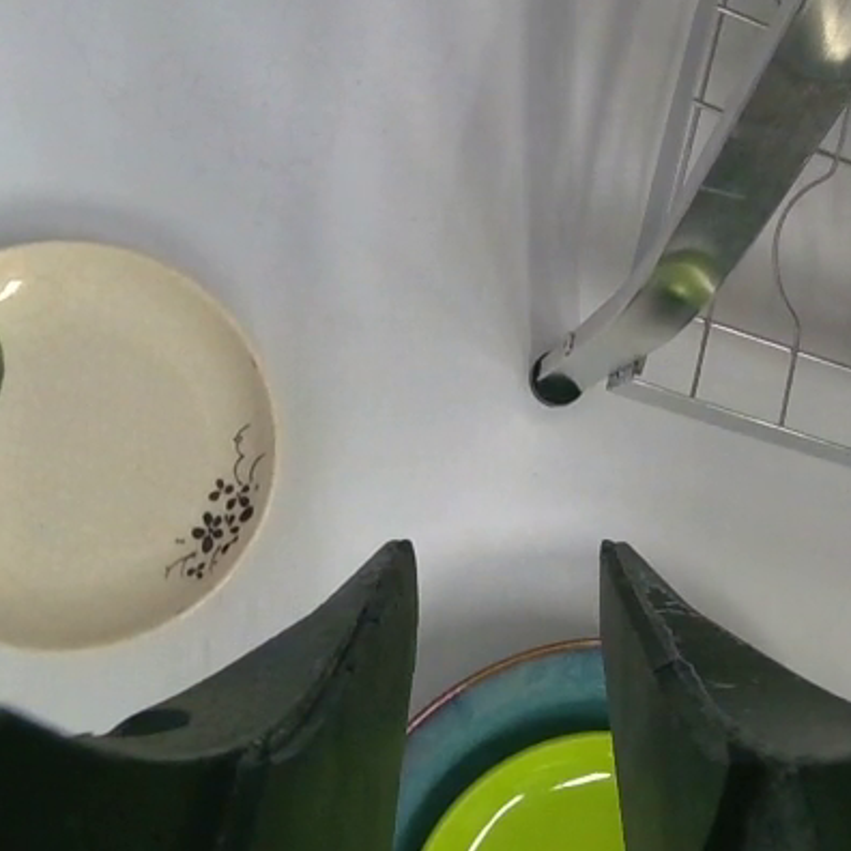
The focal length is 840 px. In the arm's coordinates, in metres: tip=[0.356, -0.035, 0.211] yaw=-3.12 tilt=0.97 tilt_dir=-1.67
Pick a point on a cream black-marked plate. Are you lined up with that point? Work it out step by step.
Cream black-marked plate: pixel (54, 433)
Going straight down, the gripper lands at: (428, 544)
Gap right in the picture ≈ -0.143 m
Gap up in the picture ≈ 0.044 m
Picture right, in the arm's axes = (cos(yaw), sin(yaw)) = (cos(-3.12), sin(-3.12)) = (-1.000, -0.022)
Picture up, in the arm's axes = (-sin(yaw), cos(yaw)) = (0.022, -1.000)
Move = gap right × picture right + gap up × picture up = -0.143 × (-1.000, -0.022) + 0.044 × (0.022, -1.000) = (0.144, -0.041) m
New position = tip + move = (0.356, -0.035) + (0.144, -0.041) = (0.500, -0.076) m
Length of the move = √(0.144² + (-0.041)²) = 0.150 m
Lined up (within 0.02 m)? 0.150 ≥ 0.02, so no
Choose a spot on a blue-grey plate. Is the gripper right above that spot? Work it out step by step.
Blue-grey plate: pixel (546, 693)
Going straight down, the gripper lands at: (428, 544)
Gap right in the picture ≈ 0.045 m
Gap up in the picture ≈ -0.058 m
Picture right, in the arm's axes = (cos(yaw), sin(yaw)) = (cos(-3.12), sin(-3.12)) = (-1.000, -0.022)
Picture up, in the arm's axes = (-sin(yaw), cos(yaw)) = (0.022, -1.000)
Move = gap right × picture right + gap up × picture up = 0.045 × (-1.000, -0.022) + (-0.058) × (0.022, -1.000) = (-0.046, 0.057) m
New position = tip + move = (0.356, -0.035) + (-0.046, 0.057) = (0.310, 0.022) m
Length of the move = √((-0.046)² + 0.057²) = 0.073 m
Lined up (within 0.02 m)? 0.073 ≥ 0.02, so no
